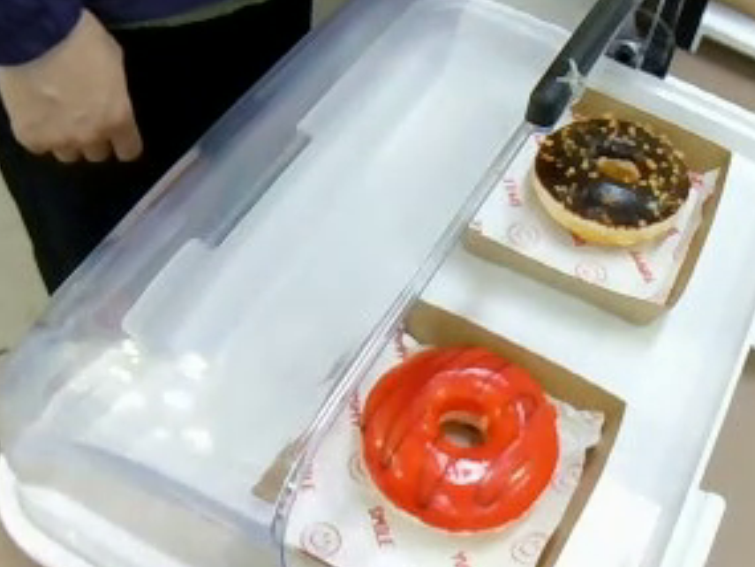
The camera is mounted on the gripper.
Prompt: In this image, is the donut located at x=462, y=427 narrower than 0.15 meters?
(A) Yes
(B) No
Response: (A) Yes

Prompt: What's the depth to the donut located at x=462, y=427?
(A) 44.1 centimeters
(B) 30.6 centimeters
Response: (A) 44.1 centimeters

